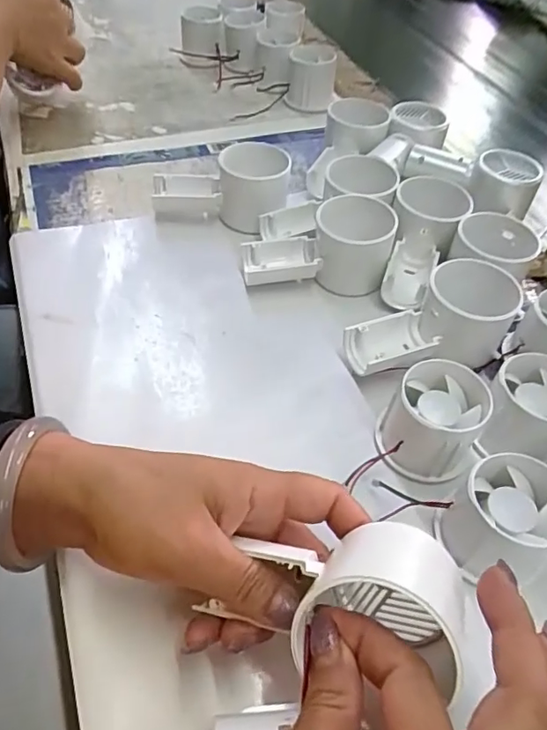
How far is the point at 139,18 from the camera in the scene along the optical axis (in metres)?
0.750

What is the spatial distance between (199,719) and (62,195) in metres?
0.420

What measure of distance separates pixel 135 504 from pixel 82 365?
176 mm

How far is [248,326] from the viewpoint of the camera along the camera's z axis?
0.397 m

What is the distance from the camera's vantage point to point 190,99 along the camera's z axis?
61.8 centimetres

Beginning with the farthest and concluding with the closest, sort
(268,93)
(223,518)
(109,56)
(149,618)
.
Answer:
(109,56) → (268,93) → (149,618) → (223,518)

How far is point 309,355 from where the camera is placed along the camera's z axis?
0.379m

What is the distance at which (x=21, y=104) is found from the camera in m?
0.577

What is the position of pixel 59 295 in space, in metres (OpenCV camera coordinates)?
(-0.156, -0.051, 0.395)

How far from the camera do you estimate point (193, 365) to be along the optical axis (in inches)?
14.63

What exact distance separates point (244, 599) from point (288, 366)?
186 mm

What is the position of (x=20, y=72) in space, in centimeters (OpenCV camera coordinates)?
(-24.7, -28.6, 53.2)

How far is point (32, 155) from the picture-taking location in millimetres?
516

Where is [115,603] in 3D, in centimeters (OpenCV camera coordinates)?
(-7.7, 11.7, 26.4)

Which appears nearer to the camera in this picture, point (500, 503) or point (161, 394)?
point (500, 503)

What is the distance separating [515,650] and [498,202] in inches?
15.04

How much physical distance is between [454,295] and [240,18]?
0.483m

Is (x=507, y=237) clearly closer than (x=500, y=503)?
No

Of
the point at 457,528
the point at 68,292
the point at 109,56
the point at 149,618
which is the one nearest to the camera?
the point at 149,618

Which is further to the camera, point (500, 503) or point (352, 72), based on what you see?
point (352, 72)

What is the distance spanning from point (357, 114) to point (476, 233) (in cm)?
18.7

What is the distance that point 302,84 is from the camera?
0.600 m

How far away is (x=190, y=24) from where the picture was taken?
660 millimetres
